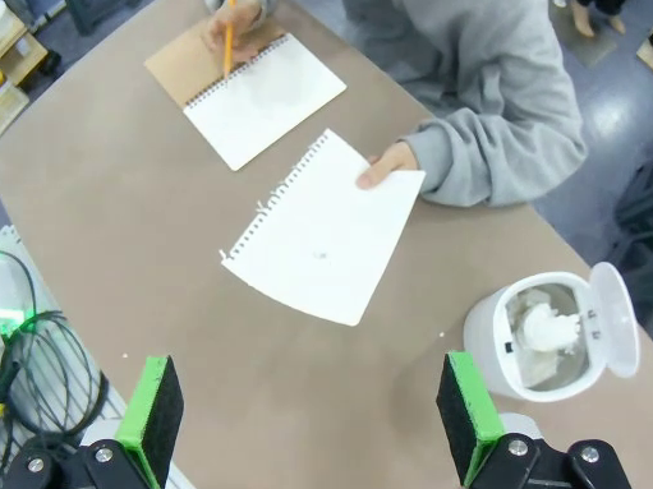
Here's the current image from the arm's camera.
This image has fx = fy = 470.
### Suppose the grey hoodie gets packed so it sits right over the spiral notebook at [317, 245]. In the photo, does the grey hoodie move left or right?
left

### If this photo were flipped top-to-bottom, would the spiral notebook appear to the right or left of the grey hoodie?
left

